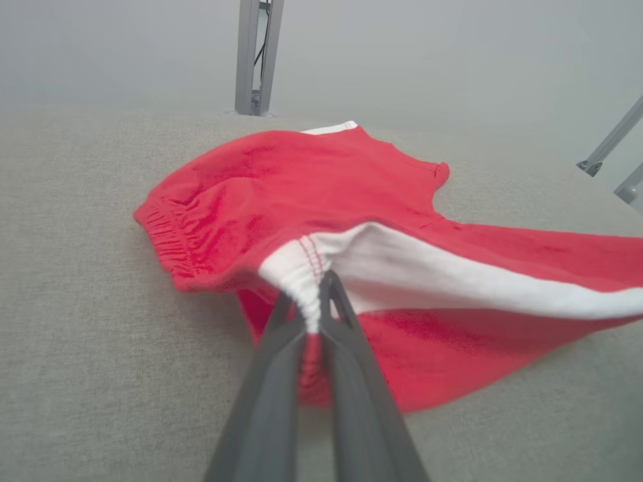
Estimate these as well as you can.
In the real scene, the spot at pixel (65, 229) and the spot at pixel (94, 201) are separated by 31 mm, point to point.
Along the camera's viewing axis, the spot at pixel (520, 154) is 526 mm out.
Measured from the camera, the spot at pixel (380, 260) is 109 mm away.
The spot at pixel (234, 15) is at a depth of 559 mm.
